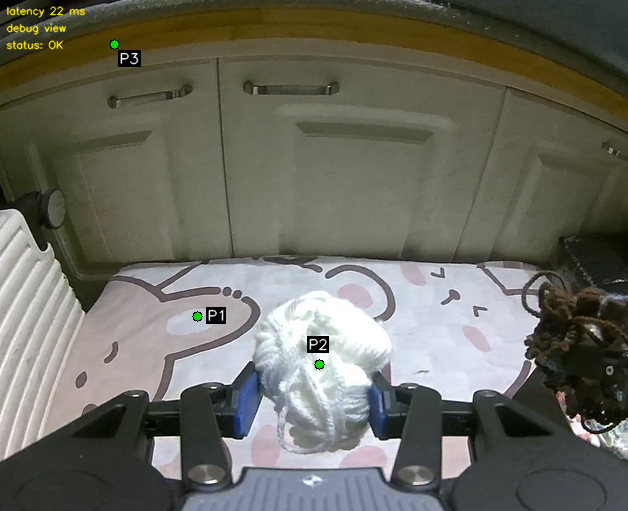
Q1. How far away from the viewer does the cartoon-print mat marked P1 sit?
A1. Around 43.3 centimetres.

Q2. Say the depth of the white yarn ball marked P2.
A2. Around 12.1 centimetres.

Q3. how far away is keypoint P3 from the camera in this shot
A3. Around 28.7 centimetres.

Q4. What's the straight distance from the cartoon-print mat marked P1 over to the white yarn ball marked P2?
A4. Around 34.9 centimetres.

